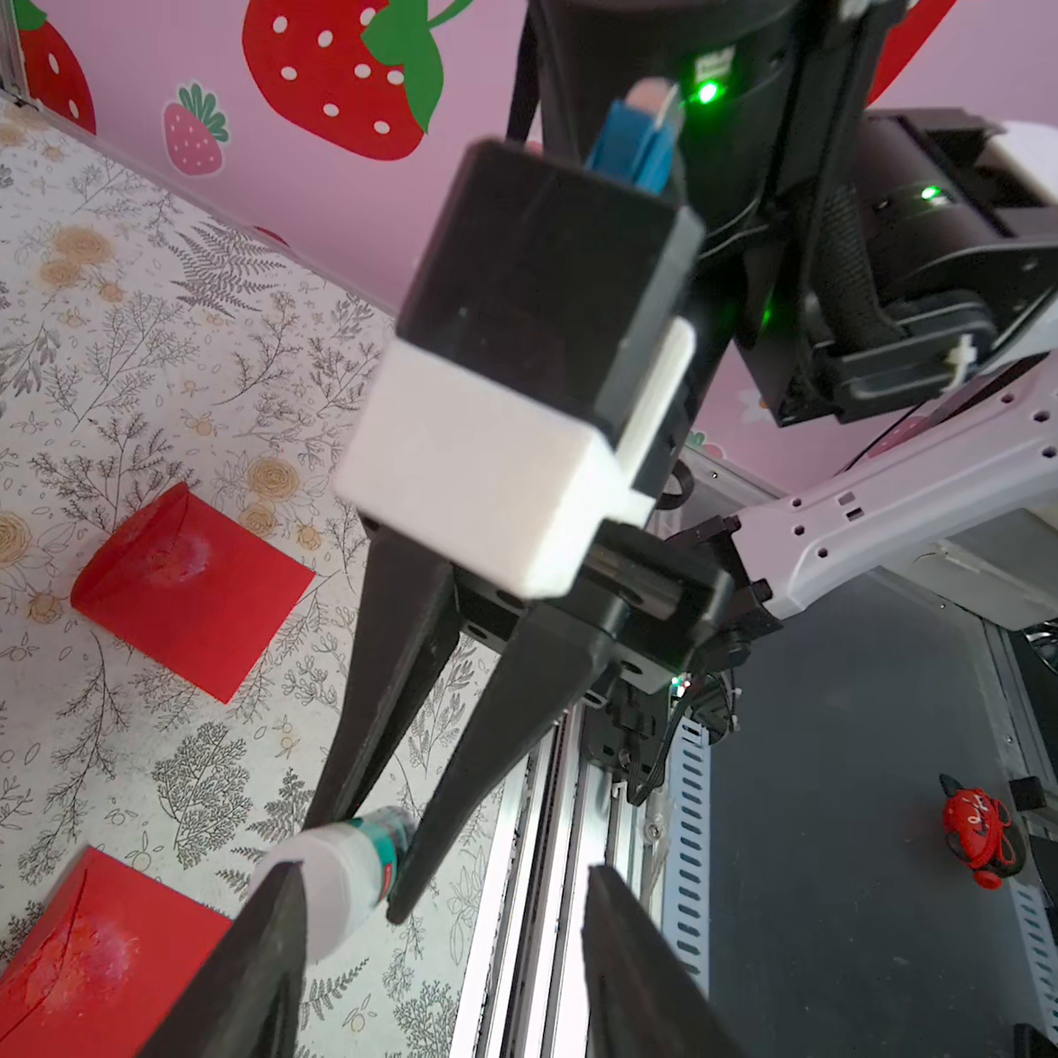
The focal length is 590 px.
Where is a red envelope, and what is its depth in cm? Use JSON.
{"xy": [183, 582], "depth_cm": 39.6}
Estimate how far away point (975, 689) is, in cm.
64.3
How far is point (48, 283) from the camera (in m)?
0.47
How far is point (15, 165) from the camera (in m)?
0.52
